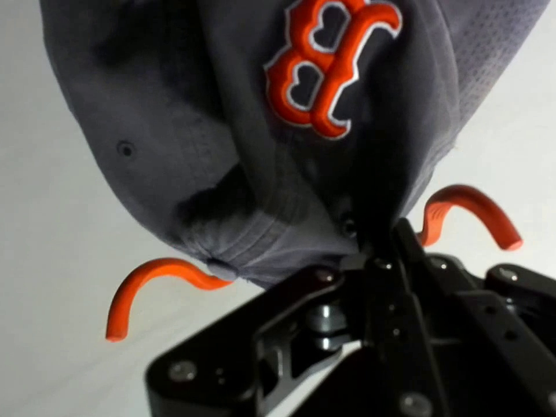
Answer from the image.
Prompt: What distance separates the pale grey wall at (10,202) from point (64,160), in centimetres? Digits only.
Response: 15.0

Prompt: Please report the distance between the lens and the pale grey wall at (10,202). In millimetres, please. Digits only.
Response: 896

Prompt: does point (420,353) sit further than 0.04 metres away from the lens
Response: yes

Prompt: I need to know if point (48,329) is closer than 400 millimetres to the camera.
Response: no

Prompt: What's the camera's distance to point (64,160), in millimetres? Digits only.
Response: 861

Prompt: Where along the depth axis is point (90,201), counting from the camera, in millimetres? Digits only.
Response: 843

